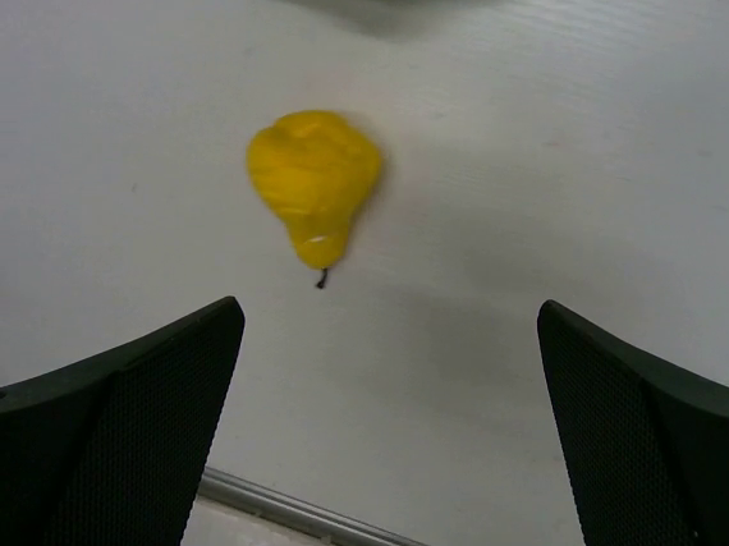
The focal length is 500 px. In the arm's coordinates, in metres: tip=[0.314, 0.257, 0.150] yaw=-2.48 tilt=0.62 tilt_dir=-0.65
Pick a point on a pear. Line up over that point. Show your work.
Pear: at (313, 182)
Going straight down, the gripper lands at: (442, 216)
Error right in the image ≈ -0.050 m
Error up in the image ≈ 0.025 m
Image right, in the arm's axes = (cos(yaw), sin(yaw)) = (cos(-2.48), sin(-2.48)) = (-0.789, -0.614)
Image up, in the arm's axes = (-sin(yaw), cos(yaw)) = (0.614, -0.789)
Move = error right * image right + error up * image up = -0.050 * (-0.789, -0.614) + 0.025 * (0.614, -0.789) = (0.055, 0.011) m
Target = tip + move = (0.314, 0.257) + (0.055, 0.011) = (0.369, 0.268) m
Length of the move = sqrt(0.055^2 + 0.011^2) = 0.056 m
Already lined up (within 0.02 m)? 0.056 >= 0.02, so no
